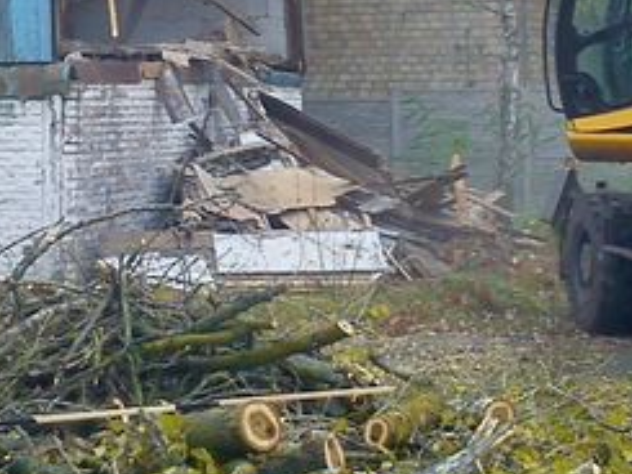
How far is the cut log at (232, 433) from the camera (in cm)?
667.2
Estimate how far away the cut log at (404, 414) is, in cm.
732.8
